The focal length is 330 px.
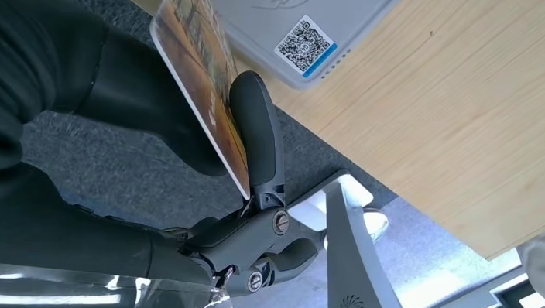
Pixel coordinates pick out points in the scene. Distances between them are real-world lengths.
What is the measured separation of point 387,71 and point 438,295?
2996 millimetres

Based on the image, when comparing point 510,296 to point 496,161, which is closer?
point 496,161

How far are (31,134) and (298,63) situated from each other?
1.188 metres

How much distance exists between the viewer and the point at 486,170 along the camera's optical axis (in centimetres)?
33.4

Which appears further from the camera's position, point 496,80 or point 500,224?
point 500,224

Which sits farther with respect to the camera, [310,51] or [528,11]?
[528,11]

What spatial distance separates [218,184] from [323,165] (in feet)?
1.428

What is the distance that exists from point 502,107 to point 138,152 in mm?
1119

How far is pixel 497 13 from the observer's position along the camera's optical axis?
0.725 feet

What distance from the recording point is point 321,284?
84.22 inches

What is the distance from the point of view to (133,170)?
1231 millimetres

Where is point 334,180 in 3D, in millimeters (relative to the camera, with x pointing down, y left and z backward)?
(112, -254, -1404)

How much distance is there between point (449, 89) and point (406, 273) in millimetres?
2343

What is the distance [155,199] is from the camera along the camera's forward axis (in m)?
1.357

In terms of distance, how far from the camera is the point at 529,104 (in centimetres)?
28.5

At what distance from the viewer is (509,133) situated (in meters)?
0.304

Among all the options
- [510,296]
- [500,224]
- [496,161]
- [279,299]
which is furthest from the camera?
[510,296]

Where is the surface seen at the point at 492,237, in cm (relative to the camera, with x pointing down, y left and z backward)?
(10.8, -28.1, -43.4)

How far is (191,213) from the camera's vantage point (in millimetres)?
1455

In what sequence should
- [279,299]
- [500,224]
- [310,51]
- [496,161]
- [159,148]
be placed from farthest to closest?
1. [279,299]
2. [159,148]
3. [500,224]
4. [496,161]
5. [310,51]

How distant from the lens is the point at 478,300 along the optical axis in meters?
2.764

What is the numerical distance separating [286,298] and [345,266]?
1138 millimetres

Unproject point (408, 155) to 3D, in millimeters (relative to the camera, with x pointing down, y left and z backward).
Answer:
(2, -116, -292)
